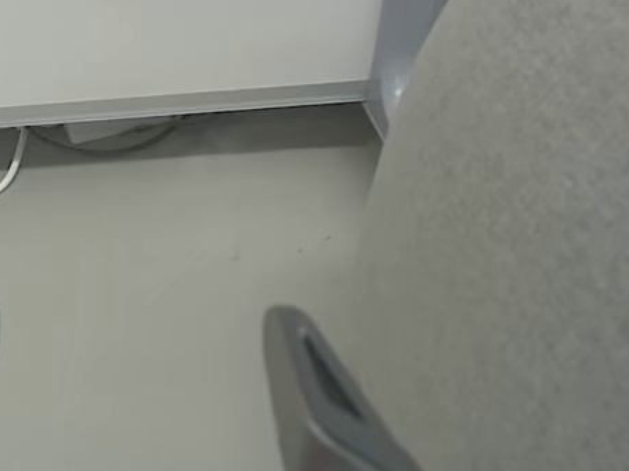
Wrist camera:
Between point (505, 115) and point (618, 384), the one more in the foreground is point (618, 384).
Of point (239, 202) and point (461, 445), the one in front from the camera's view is point (461, 445).
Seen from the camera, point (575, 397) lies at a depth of 0.165 metres.
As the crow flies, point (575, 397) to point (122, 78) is 0.491 metres.
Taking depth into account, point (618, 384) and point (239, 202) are 0.484 metres apart.
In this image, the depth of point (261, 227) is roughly 0.596 metres.
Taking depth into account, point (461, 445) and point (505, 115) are 0.097 metres apart.
